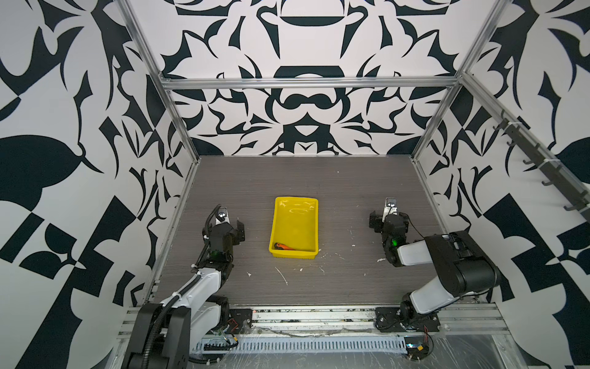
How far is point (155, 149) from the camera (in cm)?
95.9
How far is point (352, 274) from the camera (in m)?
0.858
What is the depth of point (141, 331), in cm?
42.0
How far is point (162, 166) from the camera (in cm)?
100.1
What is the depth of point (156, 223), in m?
0.950
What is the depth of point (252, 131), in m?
1.165
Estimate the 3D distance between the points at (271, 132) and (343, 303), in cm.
81.0
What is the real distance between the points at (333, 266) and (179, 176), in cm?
83.4
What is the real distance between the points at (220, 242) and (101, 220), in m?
0.351
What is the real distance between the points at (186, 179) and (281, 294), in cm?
76.2
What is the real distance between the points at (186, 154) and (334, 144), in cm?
77.9
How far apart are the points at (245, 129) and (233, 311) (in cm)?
78.7
